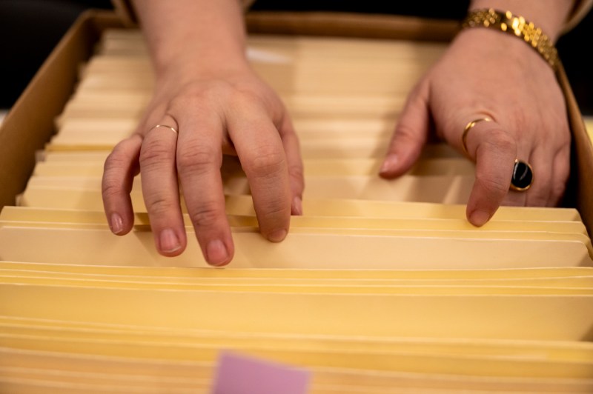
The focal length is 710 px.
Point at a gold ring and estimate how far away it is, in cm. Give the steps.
Location: (467, 131)
Edge pixels: (461, 147), (479, 118)
Span in pixels = sqrt((479 - 461)**2 + (147 - 118)**2) = 34 px
Real span ~ 1.8 cm
Depth = focal length * real span / span in pixels = 710 * 1.8 / 34 = 37.6 cm
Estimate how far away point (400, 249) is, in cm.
32.4
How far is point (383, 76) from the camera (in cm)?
45.7
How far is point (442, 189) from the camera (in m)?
0.372
